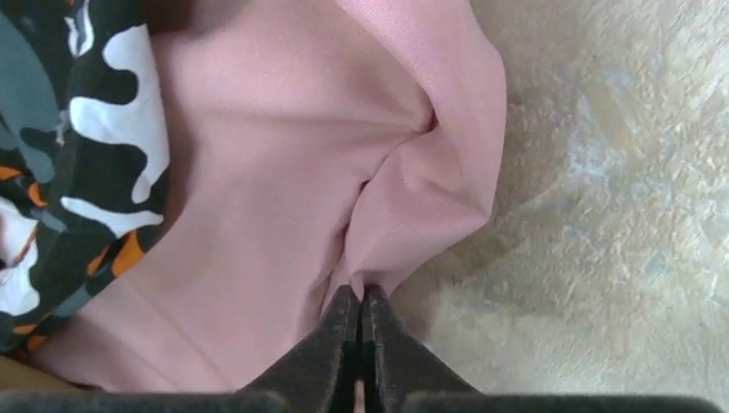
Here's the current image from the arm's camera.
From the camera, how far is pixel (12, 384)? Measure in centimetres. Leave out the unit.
19.1
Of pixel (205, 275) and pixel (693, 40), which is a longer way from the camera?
pixel (205, 275)
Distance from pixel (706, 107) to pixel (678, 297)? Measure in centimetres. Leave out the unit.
4.2
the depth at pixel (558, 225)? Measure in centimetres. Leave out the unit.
13.7
